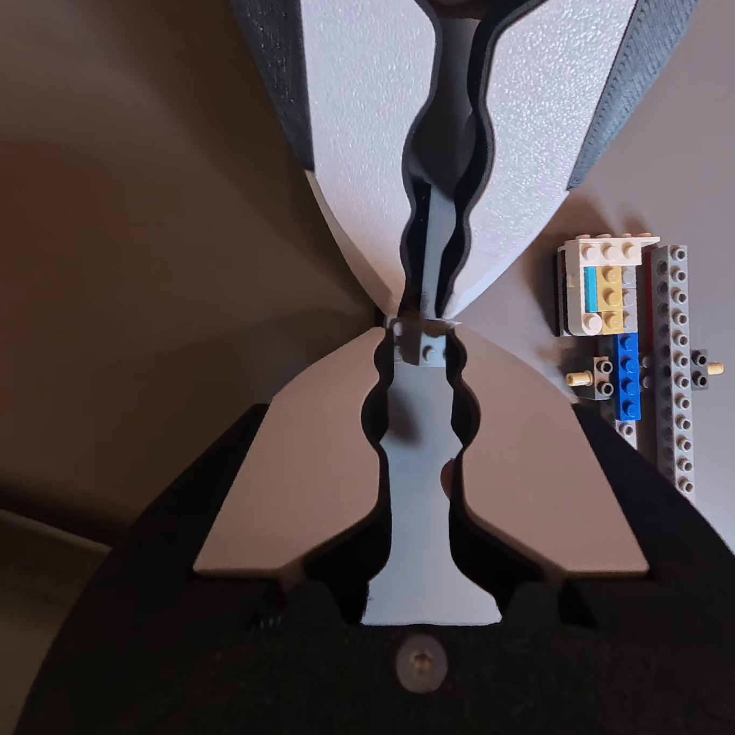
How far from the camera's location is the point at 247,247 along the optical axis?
0.16 m

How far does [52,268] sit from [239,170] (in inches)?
2.65

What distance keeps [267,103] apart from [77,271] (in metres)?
0.08

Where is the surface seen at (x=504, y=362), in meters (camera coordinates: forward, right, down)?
(0.105, 0.036, -0.001)

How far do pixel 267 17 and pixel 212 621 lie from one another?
0.339ft

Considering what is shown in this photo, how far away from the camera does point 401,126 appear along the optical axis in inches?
3.80

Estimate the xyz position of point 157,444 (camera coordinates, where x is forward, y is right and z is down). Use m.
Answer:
(0.158, -0.069, 0.026)

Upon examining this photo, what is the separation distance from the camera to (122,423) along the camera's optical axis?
0.516 feet

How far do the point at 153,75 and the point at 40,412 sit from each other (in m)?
0.12

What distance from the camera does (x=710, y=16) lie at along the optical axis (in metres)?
0.16

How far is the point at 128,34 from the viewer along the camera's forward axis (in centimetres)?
15.1

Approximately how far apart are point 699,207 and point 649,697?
188mm

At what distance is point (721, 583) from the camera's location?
0.183 feet

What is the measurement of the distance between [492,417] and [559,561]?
3.3 centimetres

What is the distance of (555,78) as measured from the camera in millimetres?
88

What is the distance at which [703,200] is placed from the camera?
0.526 feet

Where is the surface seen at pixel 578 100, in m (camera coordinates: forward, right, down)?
(0.090, 0.048, -0.060)

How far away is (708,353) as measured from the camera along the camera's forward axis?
16.4 centimetres
